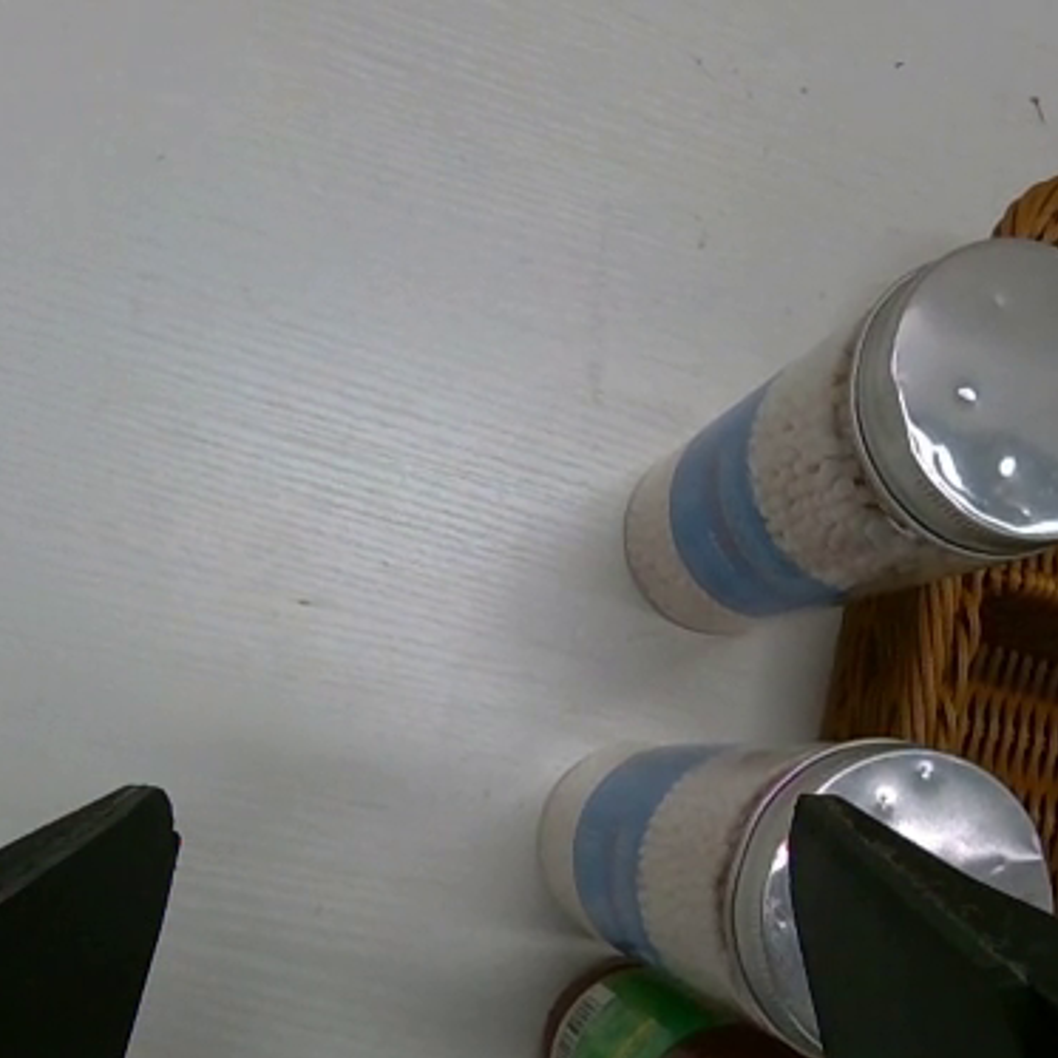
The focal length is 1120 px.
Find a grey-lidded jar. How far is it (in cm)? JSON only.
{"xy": [948, 441], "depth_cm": 19.7}
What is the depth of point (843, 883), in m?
0.124
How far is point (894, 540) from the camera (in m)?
0.218
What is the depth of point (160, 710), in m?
0.306
